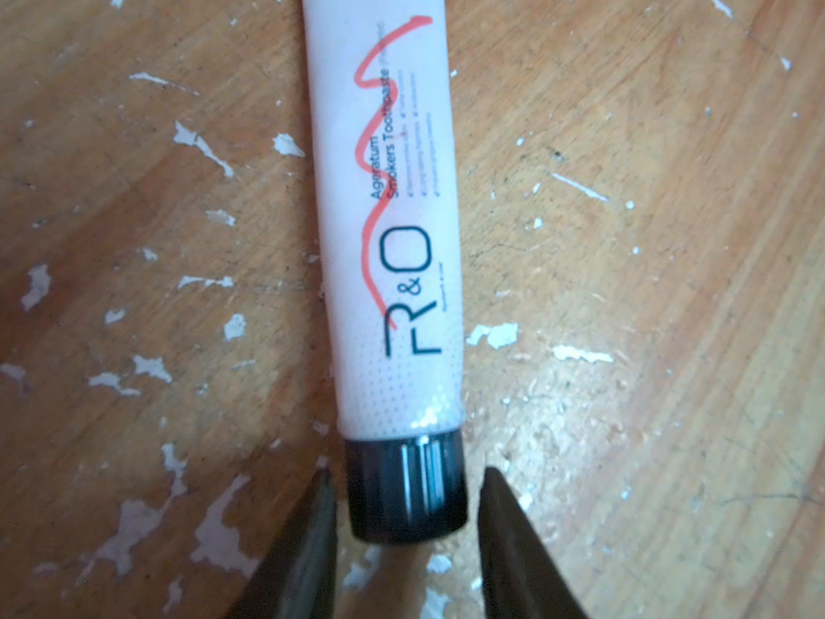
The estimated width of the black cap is 1.0 inches.
